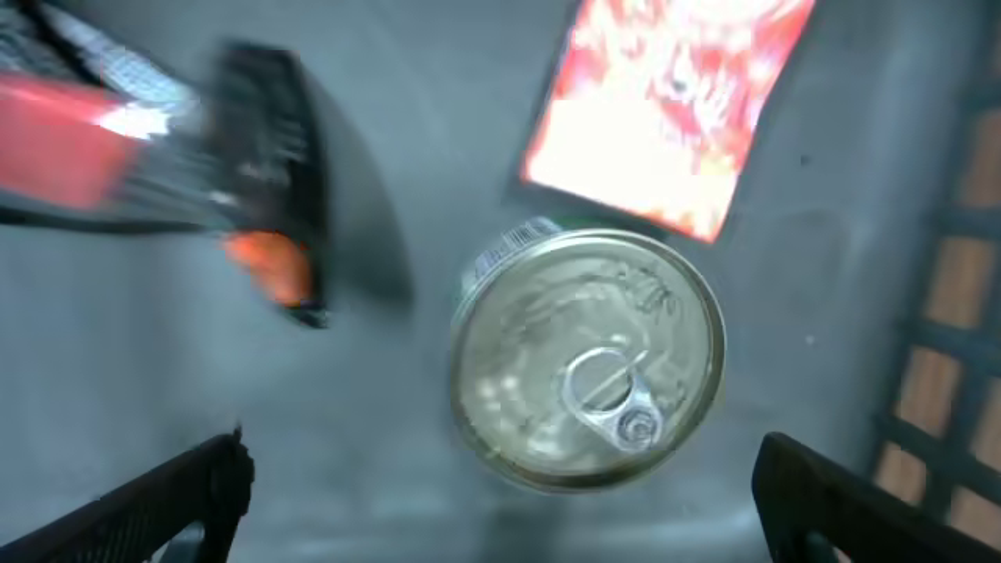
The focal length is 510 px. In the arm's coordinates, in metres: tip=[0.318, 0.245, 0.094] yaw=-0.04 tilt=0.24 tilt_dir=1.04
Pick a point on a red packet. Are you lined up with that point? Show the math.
Red packet: at (665, 102)
Spot straight below the gripper: (480, 373)
Error right in the image: about 0.043 m
Error up in the image: about 0.069 m
Image right, in the arm's axes = (cos(yaw), sin(yaw)) = (cos(-0.04), sin(-0.04)) = (0.999, -0.040)
Image up, in the arm's axes = (-sin(yaw), cos(yaw)) = (0.040, 0.999)
Move = error right * image right + error up * image up = 0.043 * (0.999, -0.040) + 0.069 * (0.040, 0.999) = (0.046, 0.067) m
Target = tip + move = (0.318, 0.245) + (0.046, 0.067) = (0.364, 0.312) m
Distance to move = sqrt(0.046^2 + 0.067^2) = 0.081 m
Lined up (within 0.02 m)? 0.081 >= 0.02, so no
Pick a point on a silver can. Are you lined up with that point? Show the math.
Silver can: at (587, 360)
Spot straight below the gripper: (480, 373)
Error right in the image: about 0.028 m
Error up in the image: about 0.002 m
Image right, in the arm's axes = (cos(yaw), sin(yaw)) = (cos(-0.04), sin(-0.04)) = (0.999, -0.040)
Image up, in the arm's axes = (-sin(yaw), cos(yaw)) = (0.040, 0.999)
Move = error right * image right + error up * image up = 0.028 * (0.999, -0.040) + 0.002 * (0.040, 0.999) = (0.028, 0.001) m
Target = tip + move = (0.318, 0.245) + (0.028, 0.001) = (0.346, 0.246) m
Distance to move = sqrt(0.028^2 + 0.001^2) = 0.028 m
Lined up (within 0.02 m)? 0.028 >= 0.02, so no
